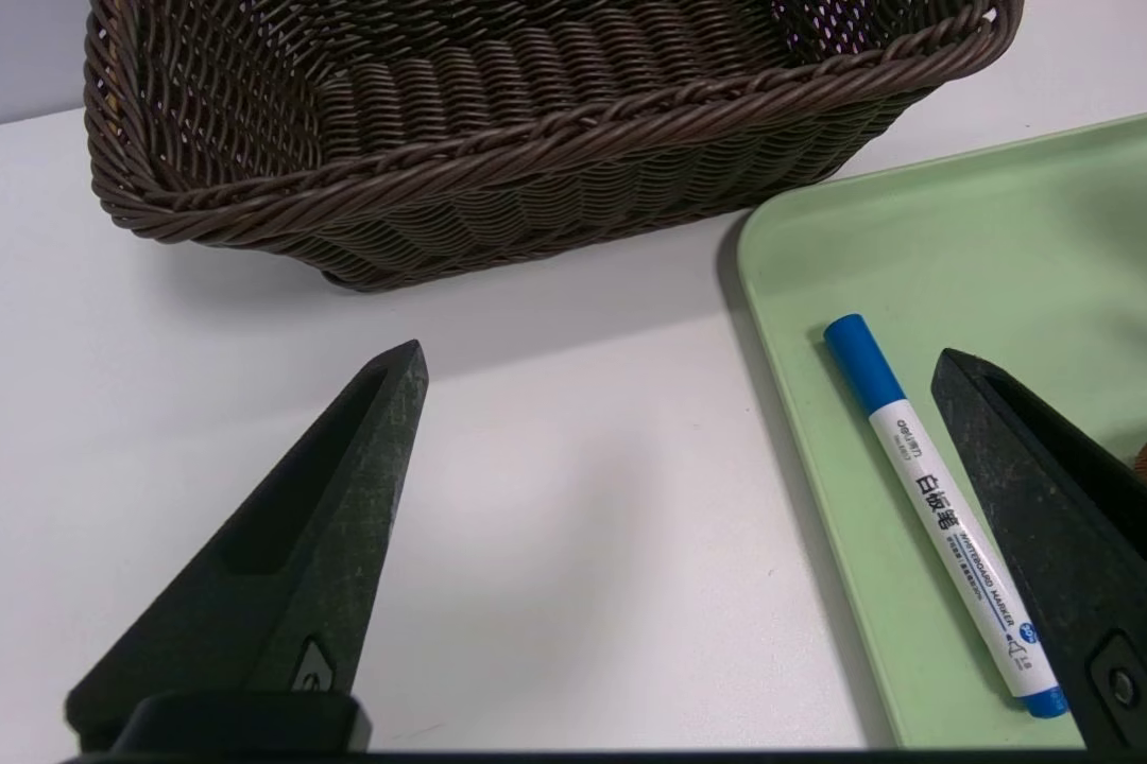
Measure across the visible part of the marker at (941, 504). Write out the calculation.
True size ≈ 14.5 cm
Edges: (843, 316), (1054, 718)
Size in pixels = √((1054 − 843)² + (718 − 316)²) = 454 px
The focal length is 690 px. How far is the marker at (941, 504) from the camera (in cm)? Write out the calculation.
Depth = focal length × true size / size in pixels = 690 × 14.5 / 454 = 22.0 cm
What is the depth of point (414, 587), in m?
0.247
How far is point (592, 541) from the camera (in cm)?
24.9
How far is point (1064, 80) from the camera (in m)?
0.324
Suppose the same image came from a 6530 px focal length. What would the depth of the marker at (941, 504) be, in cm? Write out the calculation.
Depth = focal length × true size / size in pixels = 6530 × 14.5 / 454 = 208.6 cm
